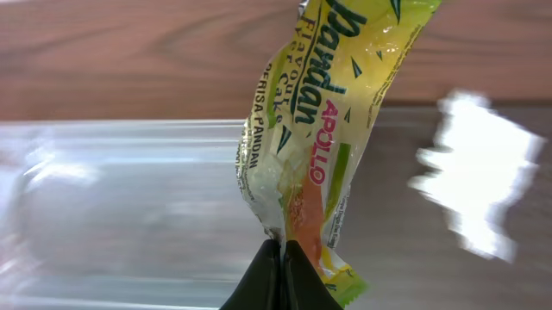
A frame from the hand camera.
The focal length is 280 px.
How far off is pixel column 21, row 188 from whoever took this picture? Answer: About 11.6 inches from the camera.
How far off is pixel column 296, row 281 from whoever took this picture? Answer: About 2.5 inches from the camera.
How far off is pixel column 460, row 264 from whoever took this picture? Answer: About 9.6 inches from the camera.
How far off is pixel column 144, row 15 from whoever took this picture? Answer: About 13.3 inches from the camera.
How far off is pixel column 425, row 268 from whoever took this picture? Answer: About 9.7 inches from the camera.
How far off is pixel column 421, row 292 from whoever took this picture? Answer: About 9.5 inches from the camera.
